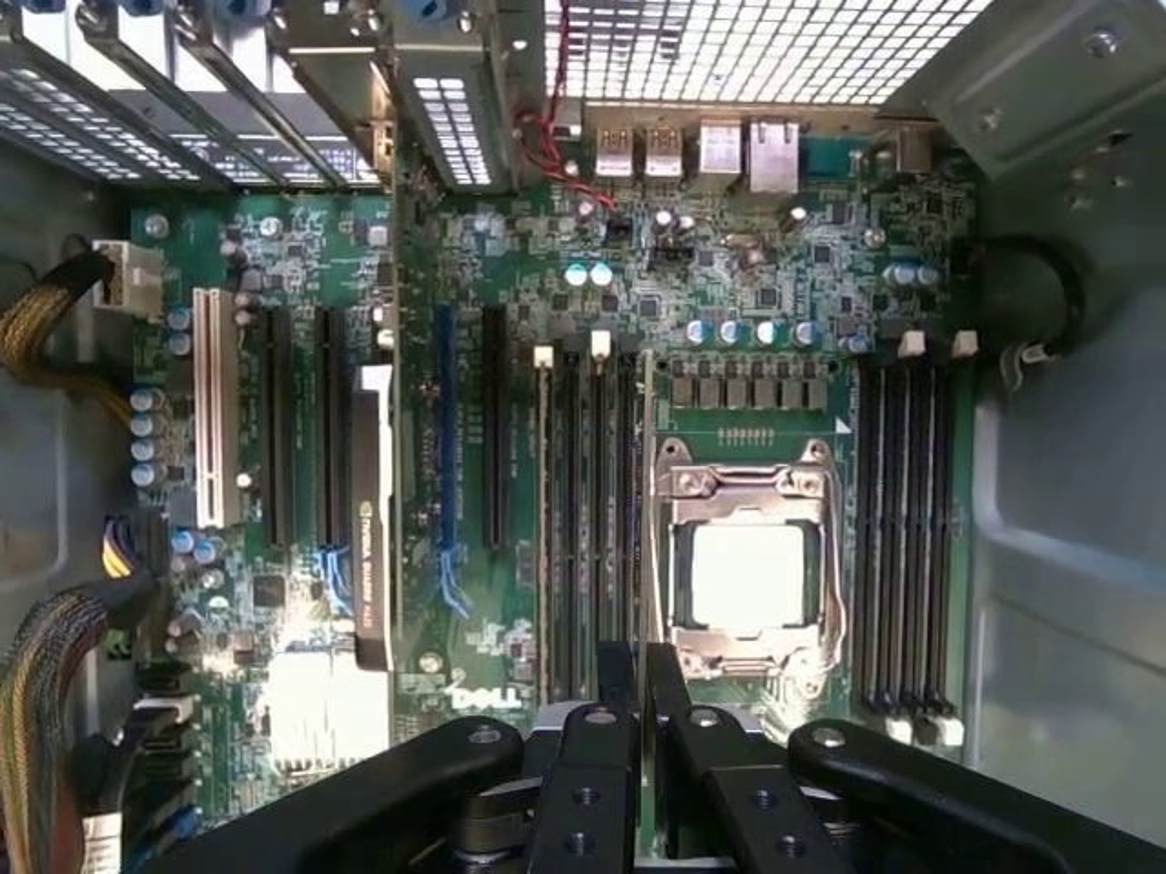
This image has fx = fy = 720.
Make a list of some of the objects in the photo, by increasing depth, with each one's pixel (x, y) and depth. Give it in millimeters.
1. multicolored cable bundle: [39, 807]; 195 mm
2. multicolored cable bundle: [28, 323]; 198 mm
3. green motherboard: [419, 454]; 226 mm
4. red wire: [549, 161]; 256 mm

